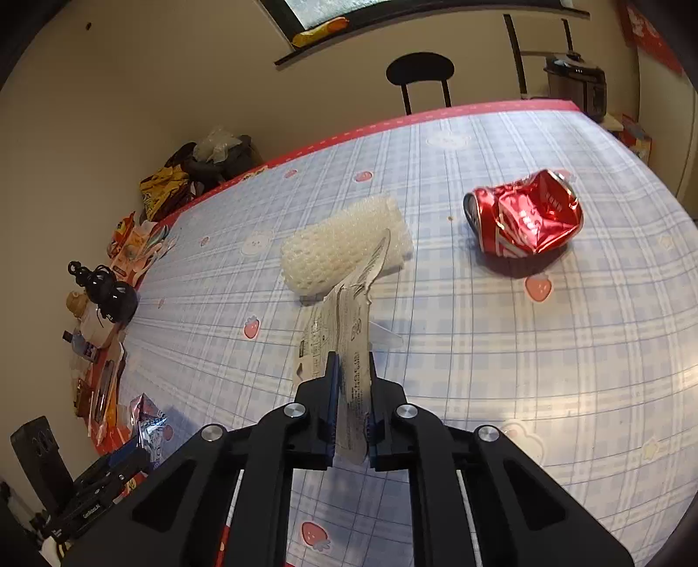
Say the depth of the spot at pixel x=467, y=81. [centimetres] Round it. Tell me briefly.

Roughly 85 cm.

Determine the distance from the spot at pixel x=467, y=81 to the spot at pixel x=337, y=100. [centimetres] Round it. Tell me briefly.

Approximately 62 cm.

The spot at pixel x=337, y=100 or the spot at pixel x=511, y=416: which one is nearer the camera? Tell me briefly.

The spot at pixel x=511, y=416.

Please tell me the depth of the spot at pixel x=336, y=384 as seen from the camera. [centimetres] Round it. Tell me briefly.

The depth is 10 cm.

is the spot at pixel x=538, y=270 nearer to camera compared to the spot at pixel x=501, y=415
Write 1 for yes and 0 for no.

0

